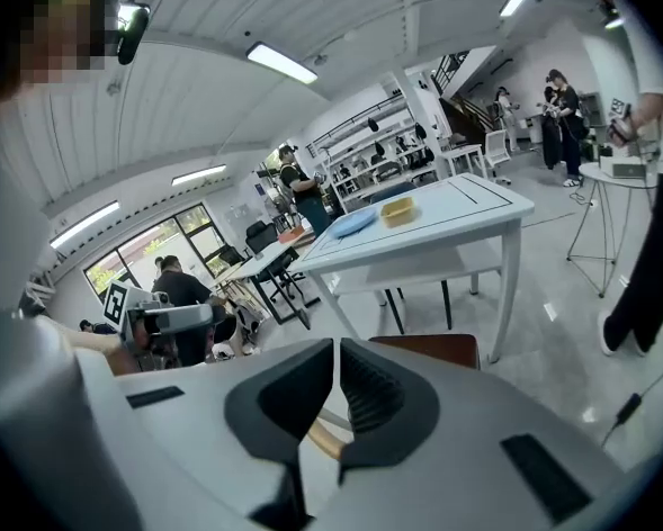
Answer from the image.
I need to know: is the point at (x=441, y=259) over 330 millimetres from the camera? Yes.
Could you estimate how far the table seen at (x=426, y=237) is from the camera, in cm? Roughly 38.4 centimetres.
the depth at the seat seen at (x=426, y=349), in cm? Roughly 49.0 centimetres.
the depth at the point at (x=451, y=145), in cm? Roughly 314.9 centimetres.
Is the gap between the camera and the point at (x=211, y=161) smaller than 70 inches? No.
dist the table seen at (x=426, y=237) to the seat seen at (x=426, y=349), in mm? Roughly 372 millimetres.
